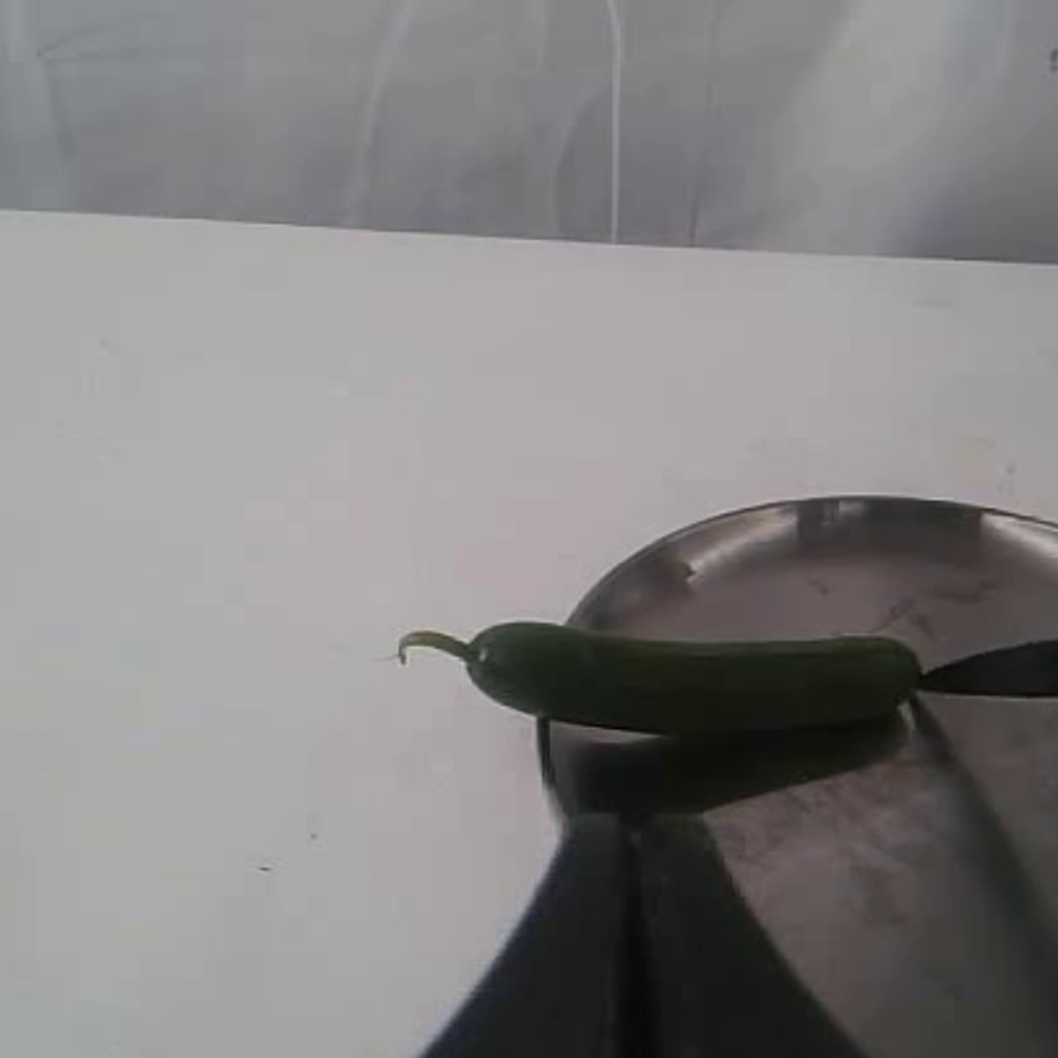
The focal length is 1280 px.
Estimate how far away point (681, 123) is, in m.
0.74
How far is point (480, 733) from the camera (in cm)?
37.3
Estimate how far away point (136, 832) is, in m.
0.34
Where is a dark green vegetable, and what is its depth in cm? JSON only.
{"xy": [543, 671], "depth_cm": 34.7}
